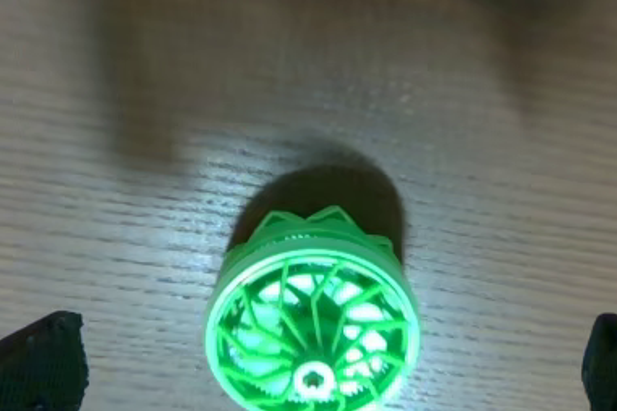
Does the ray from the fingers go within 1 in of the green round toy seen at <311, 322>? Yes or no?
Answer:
Yes.
